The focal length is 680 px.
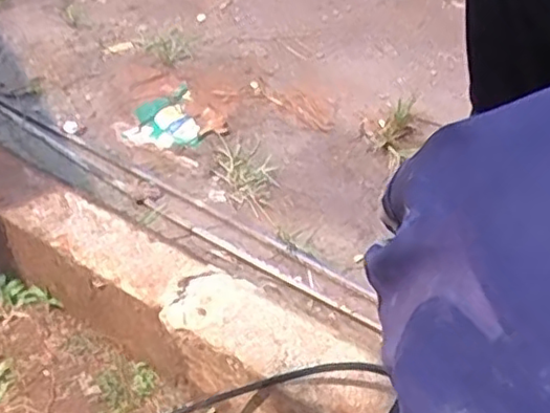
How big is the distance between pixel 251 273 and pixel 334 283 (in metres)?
0.10

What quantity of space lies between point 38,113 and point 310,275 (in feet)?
1.76

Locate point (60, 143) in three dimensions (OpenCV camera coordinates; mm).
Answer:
(-328, -97, 1035)

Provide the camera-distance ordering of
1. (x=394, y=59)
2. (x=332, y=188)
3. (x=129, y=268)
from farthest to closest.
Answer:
(x=394, y=59) → (x=332, y=188) → (x=129, y=268)

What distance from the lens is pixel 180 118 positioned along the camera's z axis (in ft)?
3.54

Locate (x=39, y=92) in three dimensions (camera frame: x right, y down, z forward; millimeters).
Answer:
(-395, -191, 1136)

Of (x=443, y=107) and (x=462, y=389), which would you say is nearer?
(x=462, y=389)

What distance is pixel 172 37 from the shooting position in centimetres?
126.5

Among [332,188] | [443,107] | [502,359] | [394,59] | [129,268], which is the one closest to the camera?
[502,359]

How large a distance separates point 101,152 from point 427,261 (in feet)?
2.93

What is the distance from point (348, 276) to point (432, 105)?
399 millimetres

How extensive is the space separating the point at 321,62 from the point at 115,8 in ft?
1.43

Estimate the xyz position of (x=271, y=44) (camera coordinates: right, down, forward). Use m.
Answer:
(-0.006, -0.302, 1.257)

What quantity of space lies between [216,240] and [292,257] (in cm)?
10.6

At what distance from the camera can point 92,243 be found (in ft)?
2.43

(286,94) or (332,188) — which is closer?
(332,188)

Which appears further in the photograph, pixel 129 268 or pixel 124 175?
pixel 124 175

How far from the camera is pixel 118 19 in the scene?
1305mm

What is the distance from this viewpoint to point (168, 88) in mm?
1143

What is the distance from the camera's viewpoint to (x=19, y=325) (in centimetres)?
81.8

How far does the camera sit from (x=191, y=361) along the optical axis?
695 mm

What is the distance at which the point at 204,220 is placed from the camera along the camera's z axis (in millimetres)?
914

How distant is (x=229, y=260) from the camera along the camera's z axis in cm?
87.2
